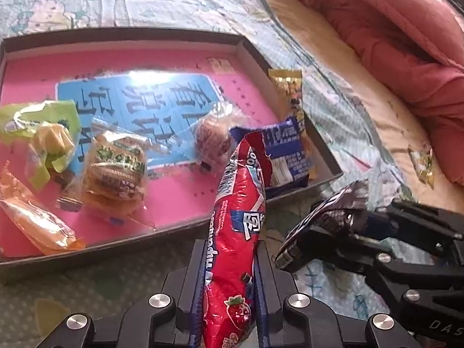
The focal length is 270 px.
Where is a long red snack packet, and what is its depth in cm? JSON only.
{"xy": [239, 209], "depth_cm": 11.6}
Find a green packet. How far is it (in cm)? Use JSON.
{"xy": [49, 125], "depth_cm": 15.3}
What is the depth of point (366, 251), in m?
0.13
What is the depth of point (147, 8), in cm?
33.6
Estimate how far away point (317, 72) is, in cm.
43.4
